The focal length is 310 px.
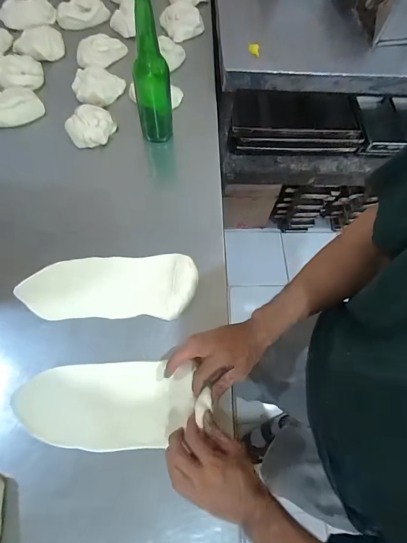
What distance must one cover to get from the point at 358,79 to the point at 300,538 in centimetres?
90.6

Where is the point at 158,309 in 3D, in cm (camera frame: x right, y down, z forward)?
(-8.0, 6.8, 55.9)

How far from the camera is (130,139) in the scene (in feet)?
2.395

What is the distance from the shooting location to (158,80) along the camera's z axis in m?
0.618

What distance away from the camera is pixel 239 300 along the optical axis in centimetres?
146.8

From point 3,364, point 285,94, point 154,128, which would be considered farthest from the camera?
point 285,94

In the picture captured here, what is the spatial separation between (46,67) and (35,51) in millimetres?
44

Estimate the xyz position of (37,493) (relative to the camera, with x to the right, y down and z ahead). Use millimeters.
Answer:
(-236, 315, 442)

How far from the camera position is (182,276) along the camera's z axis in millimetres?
578

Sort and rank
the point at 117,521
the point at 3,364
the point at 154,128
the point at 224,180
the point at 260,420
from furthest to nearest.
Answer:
the point at 260,420, the point at 224,180, the point at 154,128, the point at 3,364, the point at 117,521

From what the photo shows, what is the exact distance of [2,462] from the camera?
45.6 cm

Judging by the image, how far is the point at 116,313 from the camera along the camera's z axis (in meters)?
0.558

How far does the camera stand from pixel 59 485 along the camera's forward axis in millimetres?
453

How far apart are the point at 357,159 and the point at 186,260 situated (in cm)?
78.5

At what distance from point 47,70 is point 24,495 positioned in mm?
875

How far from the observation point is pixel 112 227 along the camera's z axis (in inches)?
28.48

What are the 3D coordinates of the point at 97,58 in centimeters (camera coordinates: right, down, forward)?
(-25.9, -51.9, 76.1)

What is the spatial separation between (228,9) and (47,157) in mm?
684

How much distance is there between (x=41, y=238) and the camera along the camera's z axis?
2.267 feet

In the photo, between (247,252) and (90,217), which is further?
(247,252)

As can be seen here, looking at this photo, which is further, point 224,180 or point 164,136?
point 224,180

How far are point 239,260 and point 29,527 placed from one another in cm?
120.6
